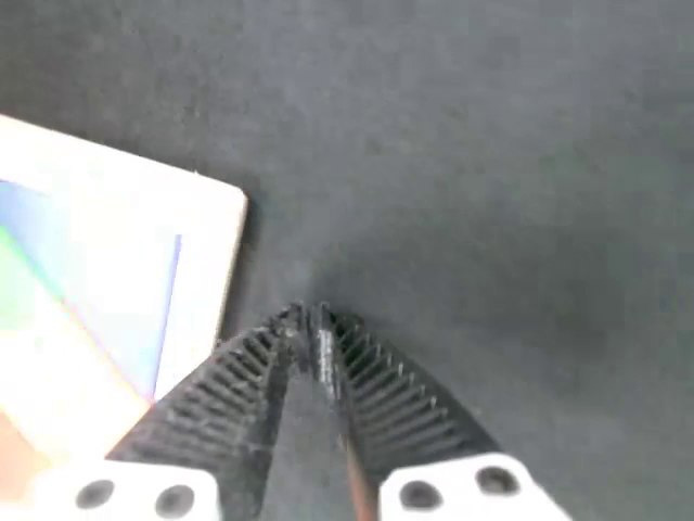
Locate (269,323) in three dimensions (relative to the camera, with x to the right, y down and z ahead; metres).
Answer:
(-0.016, 0.016, 0.113)

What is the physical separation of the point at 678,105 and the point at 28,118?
0.141 m

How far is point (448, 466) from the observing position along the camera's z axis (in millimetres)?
76

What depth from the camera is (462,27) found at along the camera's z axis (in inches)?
3.94

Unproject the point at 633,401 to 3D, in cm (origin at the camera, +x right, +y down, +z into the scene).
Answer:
(7.9, 4.0, 13.4)

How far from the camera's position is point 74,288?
0.386 feet

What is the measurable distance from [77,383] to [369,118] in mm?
99

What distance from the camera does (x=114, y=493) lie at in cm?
7.1

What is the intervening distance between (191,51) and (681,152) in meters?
0.108

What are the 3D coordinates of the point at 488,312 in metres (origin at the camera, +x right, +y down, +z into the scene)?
(0.037, 0.015, 0.124)

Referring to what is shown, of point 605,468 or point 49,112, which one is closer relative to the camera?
point 49,112

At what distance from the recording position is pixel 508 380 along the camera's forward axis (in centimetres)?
13.2

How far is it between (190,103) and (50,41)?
0.101 ft

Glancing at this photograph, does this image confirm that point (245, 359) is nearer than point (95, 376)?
Yes

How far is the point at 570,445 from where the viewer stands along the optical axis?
14.0 cm

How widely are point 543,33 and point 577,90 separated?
0.014 metres

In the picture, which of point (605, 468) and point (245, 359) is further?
point (605, 468)

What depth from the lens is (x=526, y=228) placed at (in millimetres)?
116

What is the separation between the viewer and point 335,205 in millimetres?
115

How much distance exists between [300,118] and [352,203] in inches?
0.88

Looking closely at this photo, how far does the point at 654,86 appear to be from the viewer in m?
0.104
